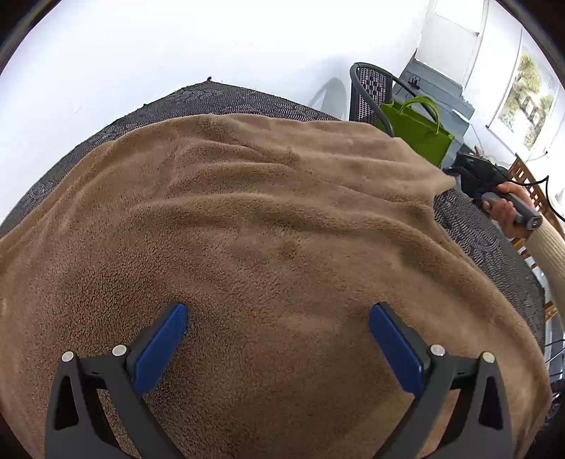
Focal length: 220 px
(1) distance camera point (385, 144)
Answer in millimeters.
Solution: 205mm.
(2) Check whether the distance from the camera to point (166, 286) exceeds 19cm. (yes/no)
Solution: No.
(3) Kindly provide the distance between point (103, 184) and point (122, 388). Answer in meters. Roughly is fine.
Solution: 0.18m.
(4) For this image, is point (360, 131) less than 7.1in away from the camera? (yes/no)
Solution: No.
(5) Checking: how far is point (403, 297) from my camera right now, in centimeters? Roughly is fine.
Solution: 11cm.
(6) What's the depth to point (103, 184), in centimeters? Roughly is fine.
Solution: 14cm.
